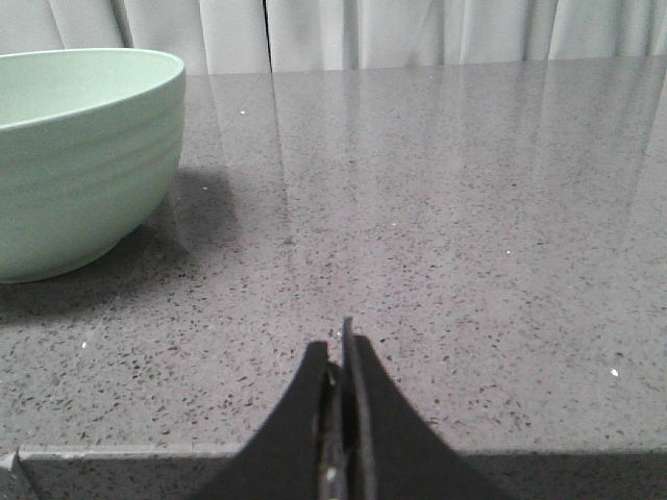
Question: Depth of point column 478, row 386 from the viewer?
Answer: 0.201 m

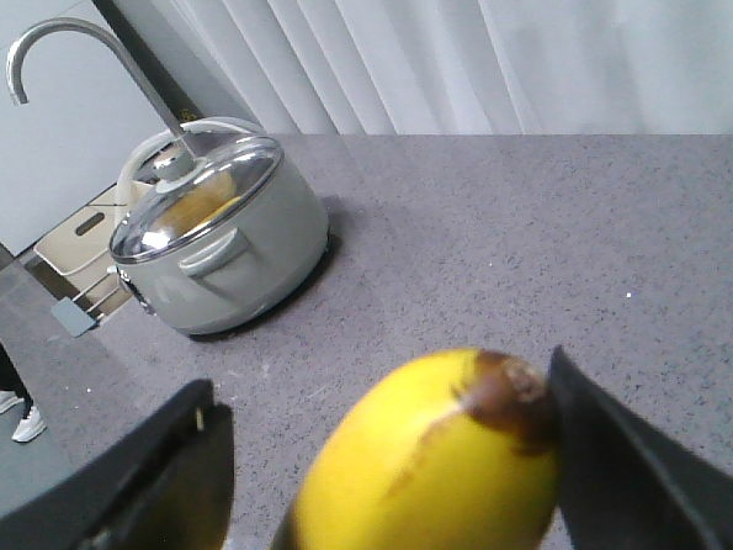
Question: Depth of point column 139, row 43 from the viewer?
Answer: 1.448 m

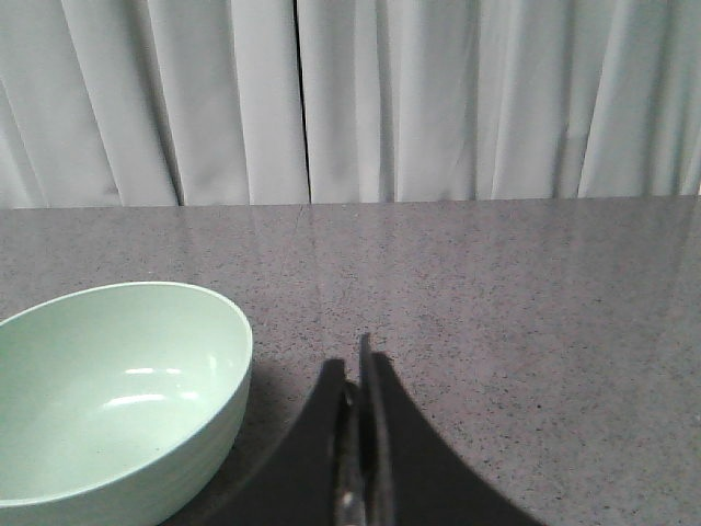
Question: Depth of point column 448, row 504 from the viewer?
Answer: 0.064 m

